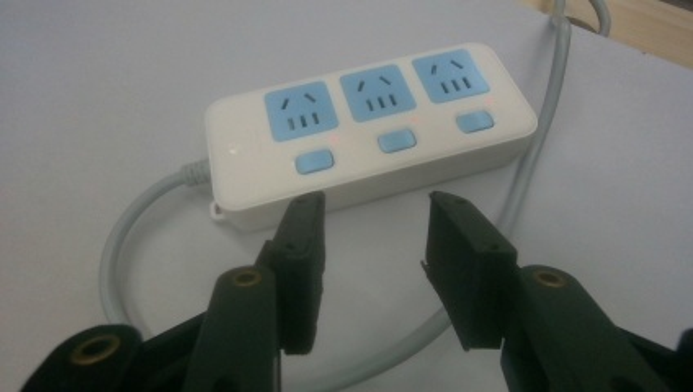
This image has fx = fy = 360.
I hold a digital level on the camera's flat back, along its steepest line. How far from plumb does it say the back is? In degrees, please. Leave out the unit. 64
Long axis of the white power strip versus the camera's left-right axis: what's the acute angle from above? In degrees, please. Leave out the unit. 15
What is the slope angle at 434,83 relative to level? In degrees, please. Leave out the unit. 1
